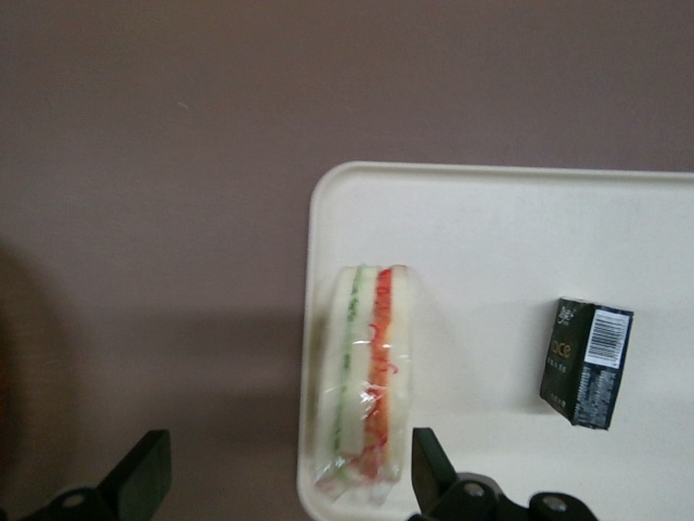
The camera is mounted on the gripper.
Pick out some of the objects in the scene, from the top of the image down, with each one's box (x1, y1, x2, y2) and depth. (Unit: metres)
white tray: [298, 163, 694, 521], 0.304 m
brown round object: [0, 247, 77, 519], 0.336 m
wrapped sandwich: [314, 266, 410, 503], 0.234 m
black box: [540, 298, 633, 430], 0.254 m

